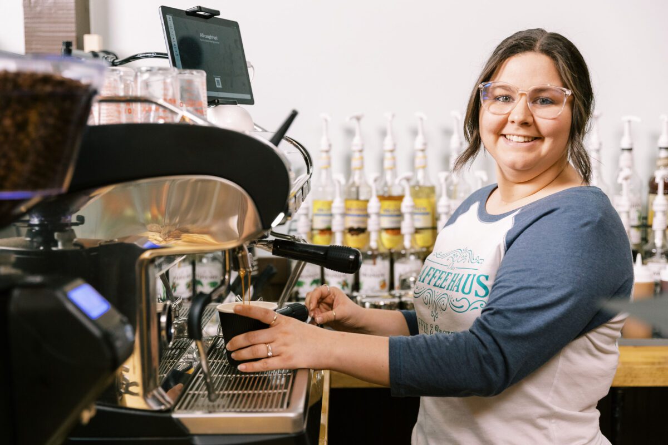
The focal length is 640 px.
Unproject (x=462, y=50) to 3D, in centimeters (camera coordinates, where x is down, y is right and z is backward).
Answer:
(-56, 42, -208)

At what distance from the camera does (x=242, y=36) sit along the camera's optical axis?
6.67 feet

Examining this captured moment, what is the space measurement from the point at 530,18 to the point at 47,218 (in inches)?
70.6

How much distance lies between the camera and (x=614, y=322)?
1060 mm

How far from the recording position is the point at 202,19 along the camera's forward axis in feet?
3.91

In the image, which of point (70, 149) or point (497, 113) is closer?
point (70, 149)

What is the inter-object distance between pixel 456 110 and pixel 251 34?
0.70 metres

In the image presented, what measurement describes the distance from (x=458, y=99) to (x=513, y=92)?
37.5 inches

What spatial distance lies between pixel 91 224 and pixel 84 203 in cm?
3

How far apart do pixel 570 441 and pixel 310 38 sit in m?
1.45

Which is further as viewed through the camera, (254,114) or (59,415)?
(254,114)

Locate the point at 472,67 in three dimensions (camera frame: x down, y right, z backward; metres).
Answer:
(-0.50, 0.45, -2.08)

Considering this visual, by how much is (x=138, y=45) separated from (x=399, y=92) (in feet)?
2.77

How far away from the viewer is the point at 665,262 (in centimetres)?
193

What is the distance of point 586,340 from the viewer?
1.05 m

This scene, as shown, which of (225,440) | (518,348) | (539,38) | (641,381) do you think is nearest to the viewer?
(225,440)

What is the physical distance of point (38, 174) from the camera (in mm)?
465

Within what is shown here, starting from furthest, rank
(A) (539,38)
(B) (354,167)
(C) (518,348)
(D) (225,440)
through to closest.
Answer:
(B) (354,167), (A) (539,38), (C) (518,348), (D) (225,440)

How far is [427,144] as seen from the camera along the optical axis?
2072mm

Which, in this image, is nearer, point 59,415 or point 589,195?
point 59,415

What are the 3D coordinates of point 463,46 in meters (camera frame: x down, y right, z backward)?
(-0.57, 0.42, -2.08)

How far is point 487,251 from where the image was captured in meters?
1.12

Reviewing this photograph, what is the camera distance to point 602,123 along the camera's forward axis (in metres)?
2.12
